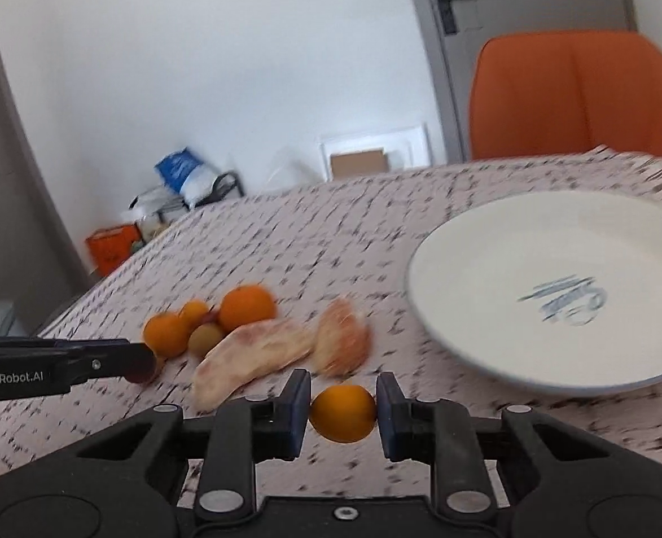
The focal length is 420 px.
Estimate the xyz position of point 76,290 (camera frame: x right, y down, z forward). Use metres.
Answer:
(-1.802, 0.141, 2.590)

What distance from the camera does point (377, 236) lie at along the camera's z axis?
1.278 ft

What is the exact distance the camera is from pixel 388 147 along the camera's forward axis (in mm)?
1730

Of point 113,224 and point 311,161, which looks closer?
point 311,161

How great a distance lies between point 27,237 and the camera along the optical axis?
7.323 feet

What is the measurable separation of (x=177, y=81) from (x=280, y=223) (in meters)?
1.786

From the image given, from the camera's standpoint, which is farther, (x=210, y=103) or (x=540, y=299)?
(x=210, y=103)

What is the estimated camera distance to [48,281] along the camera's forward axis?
2.384 metres

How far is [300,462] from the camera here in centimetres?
19.9

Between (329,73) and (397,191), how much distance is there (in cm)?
139.8

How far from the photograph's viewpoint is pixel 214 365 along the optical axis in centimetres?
26.6

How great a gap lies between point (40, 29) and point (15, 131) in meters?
0.678

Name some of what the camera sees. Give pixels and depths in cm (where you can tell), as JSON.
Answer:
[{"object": "empty white bowl", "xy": [481, 353]}, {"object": "small orange", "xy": [343, 413], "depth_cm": 11.5}]

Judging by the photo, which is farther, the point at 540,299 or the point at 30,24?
the point at 30,24

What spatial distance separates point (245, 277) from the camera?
0.387 m

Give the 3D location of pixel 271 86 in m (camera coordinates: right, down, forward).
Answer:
(-0.271, -0.819, 1.762)

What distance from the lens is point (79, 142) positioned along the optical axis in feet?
7.350

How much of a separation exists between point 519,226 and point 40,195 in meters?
2.888
